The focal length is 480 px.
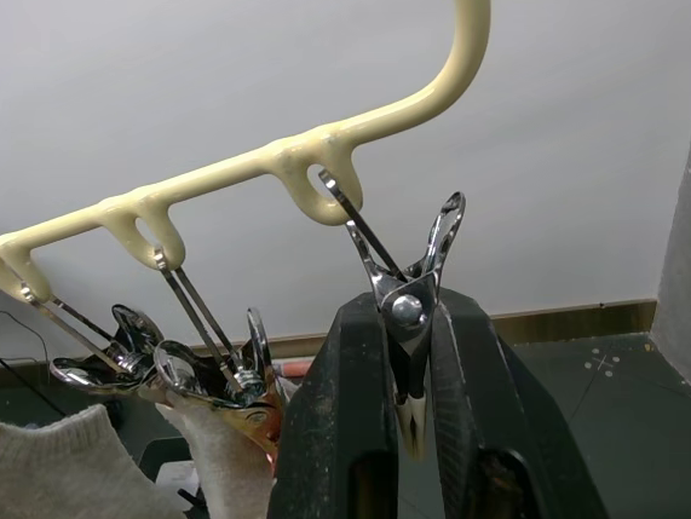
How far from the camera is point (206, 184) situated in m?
0.129

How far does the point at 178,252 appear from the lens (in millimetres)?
146

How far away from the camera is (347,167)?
0.112 m

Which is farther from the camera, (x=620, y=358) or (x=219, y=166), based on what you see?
(x=620, y=358)

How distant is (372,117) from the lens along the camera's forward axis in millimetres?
107

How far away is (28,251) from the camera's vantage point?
15.2 centimetres

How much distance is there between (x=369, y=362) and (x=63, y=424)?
0.645 feet

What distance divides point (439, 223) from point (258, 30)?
2.191ft

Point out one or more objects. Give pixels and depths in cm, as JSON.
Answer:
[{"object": "silver end clip", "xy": [410, 282], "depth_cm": 9.3}]

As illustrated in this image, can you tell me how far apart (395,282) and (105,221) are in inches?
3.65

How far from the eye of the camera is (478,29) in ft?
0.280

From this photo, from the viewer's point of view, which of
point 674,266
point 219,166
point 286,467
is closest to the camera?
point 286,467

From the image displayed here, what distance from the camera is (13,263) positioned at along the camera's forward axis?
0.498 ft

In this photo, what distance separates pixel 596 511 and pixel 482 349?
1.01 inches

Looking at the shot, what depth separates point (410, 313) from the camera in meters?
0.089

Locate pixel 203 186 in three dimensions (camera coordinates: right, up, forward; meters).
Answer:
(-0.038, 0.020, 0.129)

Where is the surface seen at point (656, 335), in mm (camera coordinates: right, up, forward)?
(663, -162, 982)

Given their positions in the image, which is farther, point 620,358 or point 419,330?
point 620,358
